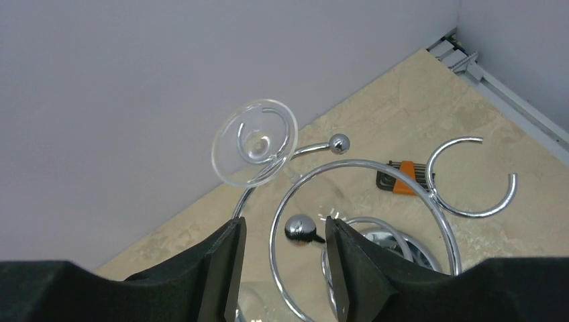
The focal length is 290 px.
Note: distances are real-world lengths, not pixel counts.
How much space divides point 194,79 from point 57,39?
0.134 metres

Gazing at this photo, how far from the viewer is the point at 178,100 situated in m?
0.371

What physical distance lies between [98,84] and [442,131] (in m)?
0.444

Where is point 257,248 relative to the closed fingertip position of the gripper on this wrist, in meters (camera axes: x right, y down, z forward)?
(-0.050, 0.106, 0.314)

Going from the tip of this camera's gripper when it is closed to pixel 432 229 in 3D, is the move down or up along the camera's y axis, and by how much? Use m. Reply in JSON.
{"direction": "down", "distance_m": 0.058}

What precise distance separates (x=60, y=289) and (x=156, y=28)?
1.064 feet

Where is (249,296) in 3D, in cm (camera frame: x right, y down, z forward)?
(-6.0, 19.8, 43.7)

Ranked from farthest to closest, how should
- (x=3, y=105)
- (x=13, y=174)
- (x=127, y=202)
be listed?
(x=127, y=202) > (x=13, y=174) > (x=3, y=105)

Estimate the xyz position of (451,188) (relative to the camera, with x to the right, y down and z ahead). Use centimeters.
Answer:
(21.7, 3.1, 38.8)

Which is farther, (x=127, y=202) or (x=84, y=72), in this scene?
(x=127, y=202)

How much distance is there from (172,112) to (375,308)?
1.220 ft

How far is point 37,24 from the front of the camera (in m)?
0.254

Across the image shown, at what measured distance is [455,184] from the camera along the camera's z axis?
0.388m

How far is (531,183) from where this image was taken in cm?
35.6

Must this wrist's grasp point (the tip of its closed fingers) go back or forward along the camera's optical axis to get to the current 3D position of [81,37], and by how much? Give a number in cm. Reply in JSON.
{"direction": "forward", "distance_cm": 12.6}

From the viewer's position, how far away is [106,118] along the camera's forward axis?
13.69 inches

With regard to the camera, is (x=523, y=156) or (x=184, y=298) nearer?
(x=184, y=298)

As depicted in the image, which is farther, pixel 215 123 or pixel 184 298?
pixel 215 123

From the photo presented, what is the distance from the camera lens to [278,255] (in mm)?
444

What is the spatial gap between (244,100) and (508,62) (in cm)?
39.1

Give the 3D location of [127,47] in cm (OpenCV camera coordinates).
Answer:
(-16.8, -12.1, 29.8)

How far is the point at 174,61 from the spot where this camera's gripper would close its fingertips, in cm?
26.6

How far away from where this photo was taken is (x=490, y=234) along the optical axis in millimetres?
352

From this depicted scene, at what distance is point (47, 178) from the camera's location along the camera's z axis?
0.377 metres

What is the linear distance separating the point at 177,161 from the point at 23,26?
0.780 feet

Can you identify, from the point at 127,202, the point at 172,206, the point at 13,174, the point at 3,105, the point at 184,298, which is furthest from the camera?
the point at 172,206

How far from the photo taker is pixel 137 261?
54.4cm
